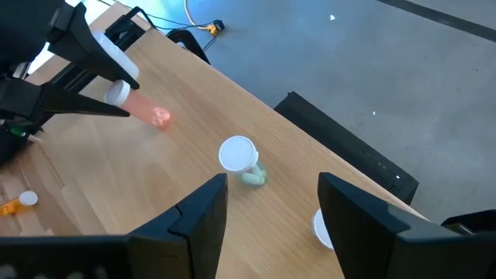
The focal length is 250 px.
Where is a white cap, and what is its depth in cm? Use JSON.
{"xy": [238, 153], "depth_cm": 17.6}
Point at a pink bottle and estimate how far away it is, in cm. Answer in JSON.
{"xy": [122, 97], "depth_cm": 25.3}
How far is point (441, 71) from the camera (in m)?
1.244
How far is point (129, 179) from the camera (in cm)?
25.9
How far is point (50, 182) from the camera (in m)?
0.470
